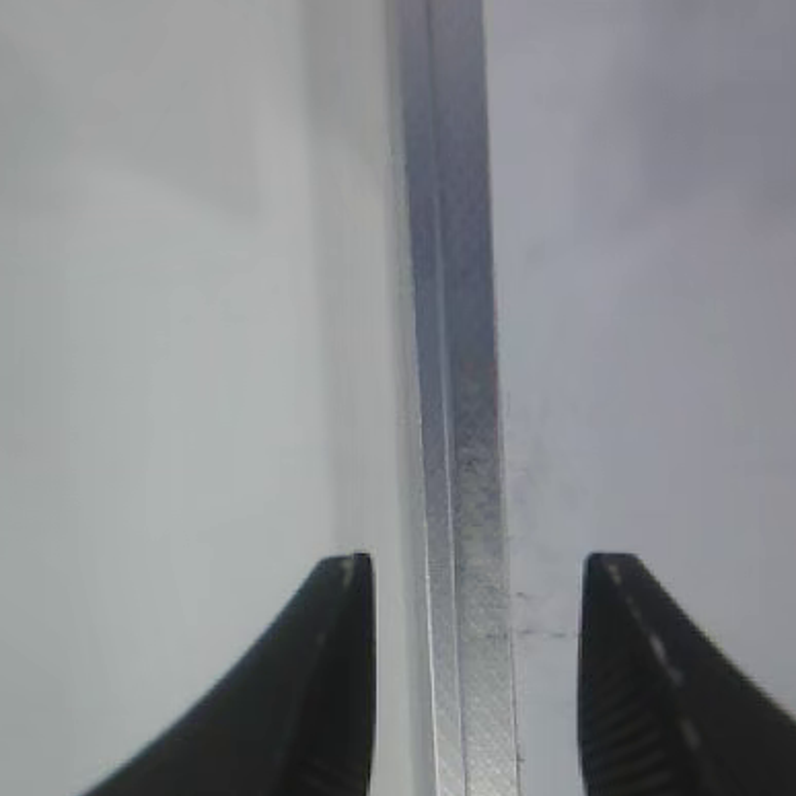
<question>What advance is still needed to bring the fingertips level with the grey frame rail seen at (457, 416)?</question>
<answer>0.082 m</answer>
